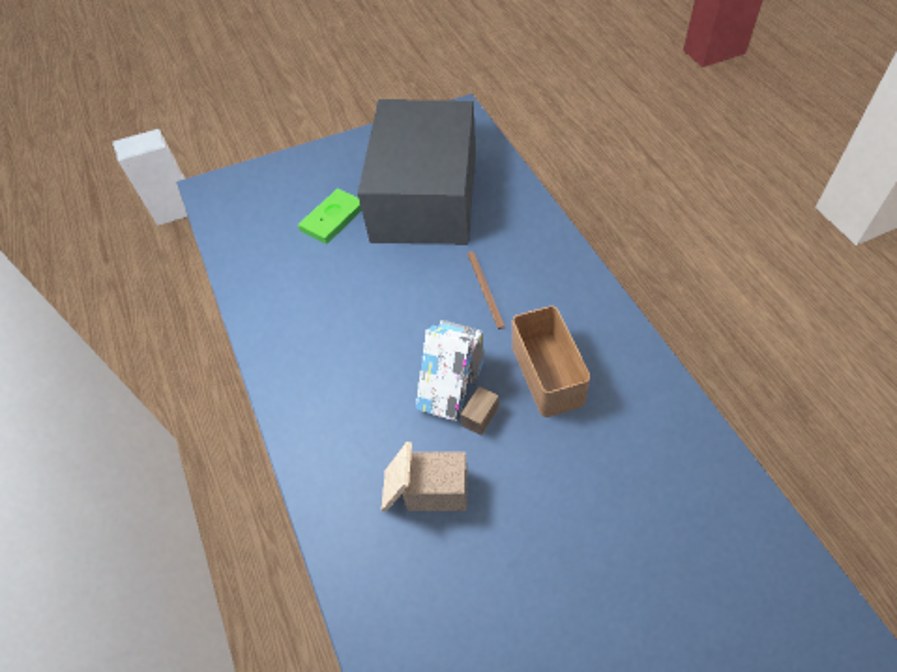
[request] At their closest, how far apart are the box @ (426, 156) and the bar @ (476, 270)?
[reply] 1.8 cm
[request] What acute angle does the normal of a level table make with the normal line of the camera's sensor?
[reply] 36 degrees
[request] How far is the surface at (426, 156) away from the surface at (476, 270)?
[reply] 17.6 cm
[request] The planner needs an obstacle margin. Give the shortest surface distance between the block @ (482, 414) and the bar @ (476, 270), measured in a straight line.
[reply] 11.1 cm
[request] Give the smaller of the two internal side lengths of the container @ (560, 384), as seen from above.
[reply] 5.7 cm
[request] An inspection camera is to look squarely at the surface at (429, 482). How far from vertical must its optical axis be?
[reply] 0 degrees
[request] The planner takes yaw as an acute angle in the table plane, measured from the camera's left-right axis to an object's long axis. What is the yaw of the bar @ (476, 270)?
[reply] 74 degrees
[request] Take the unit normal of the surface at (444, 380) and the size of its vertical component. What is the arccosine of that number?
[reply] 56 degrees
